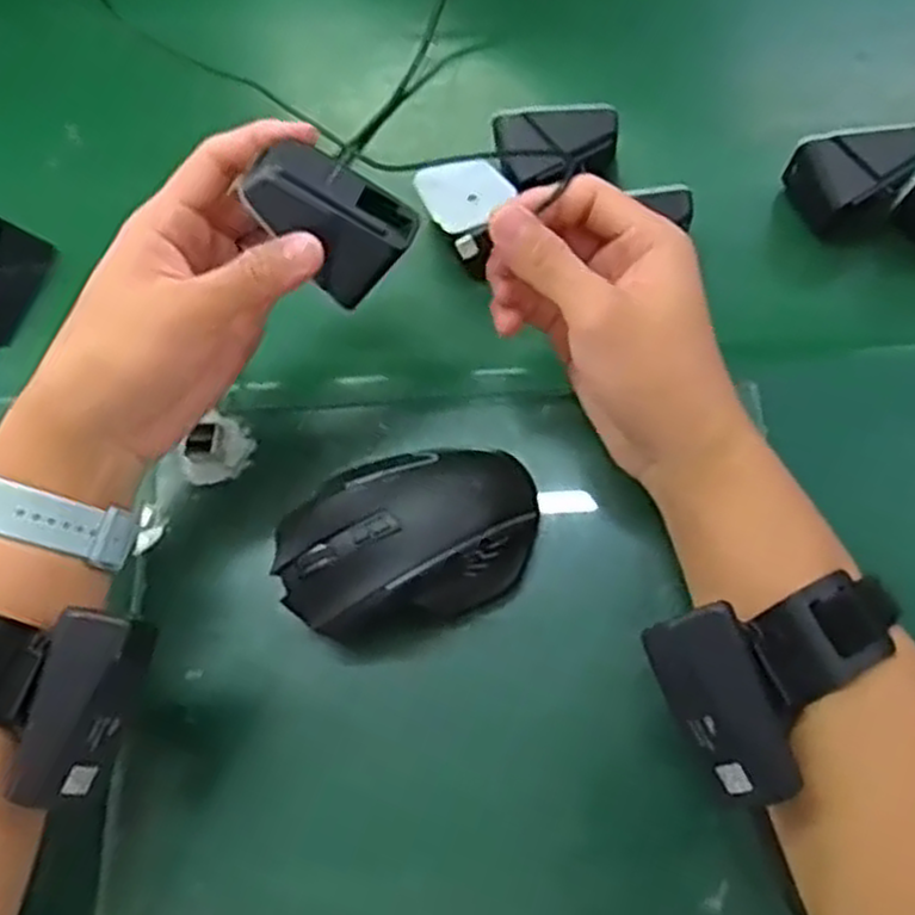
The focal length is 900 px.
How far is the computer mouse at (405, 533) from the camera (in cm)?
40.1
